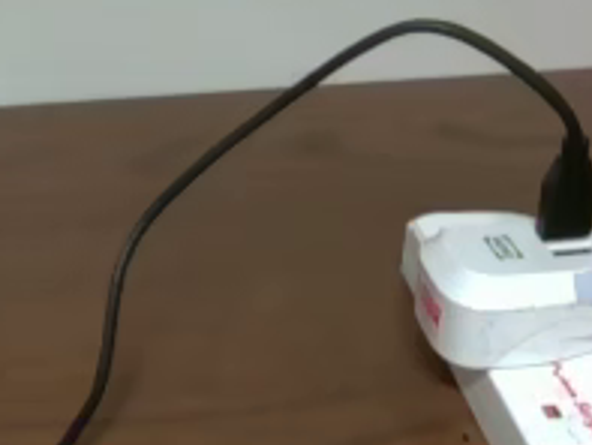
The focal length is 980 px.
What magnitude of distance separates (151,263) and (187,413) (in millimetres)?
106

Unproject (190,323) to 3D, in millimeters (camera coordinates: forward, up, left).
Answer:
(411, -42, 45)

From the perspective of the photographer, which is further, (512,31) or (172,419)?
(512,31)

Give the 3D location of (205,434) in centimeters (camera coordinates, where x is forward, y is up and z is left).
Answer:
(35.2, -7.6, 3.3)

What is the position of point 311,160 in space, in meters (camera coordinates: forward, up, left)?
(0.541, 0.033, -0.005)

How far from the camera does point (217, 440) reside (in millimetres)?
349

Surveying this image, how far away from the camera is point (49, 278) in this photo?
1.429 feet

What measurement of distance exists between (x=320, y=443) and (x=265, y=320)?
7.5 cm

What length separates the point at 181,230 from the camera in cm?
47.5

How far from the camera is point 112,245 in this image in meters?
0.462

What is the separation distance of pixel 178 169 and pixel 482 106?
7.32 inches

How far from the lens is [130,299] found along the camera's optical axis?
424 mm

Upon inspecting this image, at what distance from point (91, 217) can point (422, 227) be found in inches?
6.76

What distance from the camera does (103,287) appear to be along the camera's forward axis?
0.431 m

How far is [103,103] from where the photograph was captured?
23.72 inches

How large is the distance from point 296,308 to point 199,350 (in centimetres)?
4.9

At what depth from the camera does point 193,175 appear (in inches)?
20.17

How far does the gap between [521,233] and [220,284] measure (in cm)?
13.2

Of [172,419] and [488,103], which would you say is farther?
[488,103]

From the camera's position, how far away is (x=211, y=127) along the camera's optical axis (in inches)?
22.74
